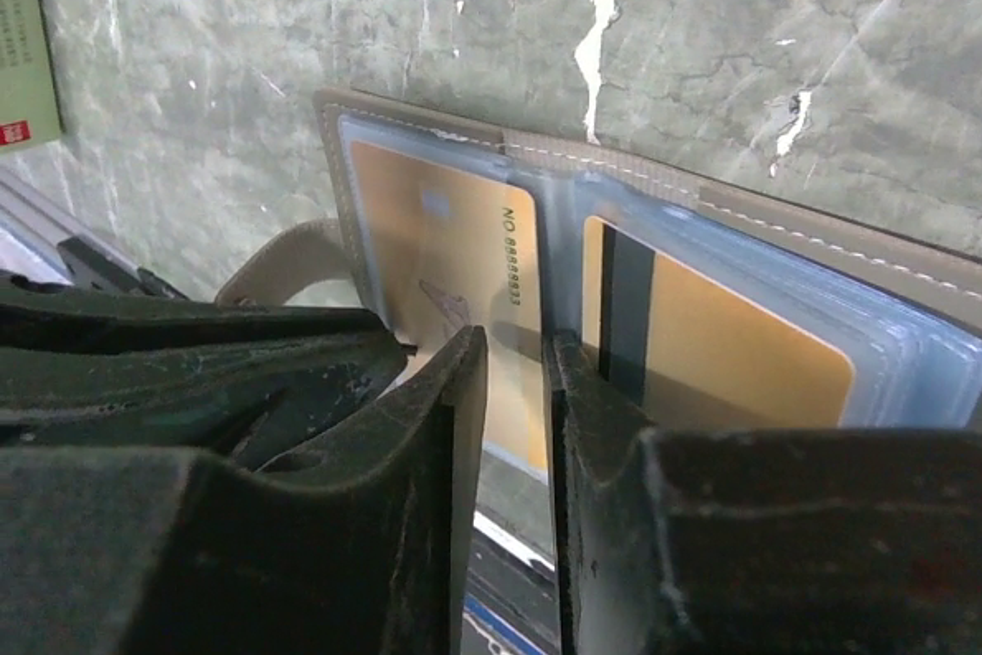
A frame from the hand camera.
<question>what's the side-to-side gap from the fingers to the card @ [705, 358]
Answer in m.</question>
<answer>Right 0.032 metres.</answer>
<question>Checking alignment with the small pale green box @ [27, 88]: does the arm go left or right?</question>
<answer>Left.</answer>
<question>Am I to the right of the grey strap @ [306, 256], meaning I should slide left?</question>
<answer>Yes.</answer>
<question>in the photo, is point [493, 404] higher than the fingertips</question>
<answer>No.</answer>
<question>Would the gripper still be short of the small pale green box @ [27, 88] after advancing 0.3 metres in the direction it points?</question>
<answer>No.</answer>
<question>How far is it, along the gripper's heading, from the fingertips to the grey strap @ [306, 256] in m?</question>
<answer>0.037 metres.</answer>
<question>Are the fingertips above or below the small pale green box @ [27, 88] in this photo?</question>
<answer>Below.</answer>
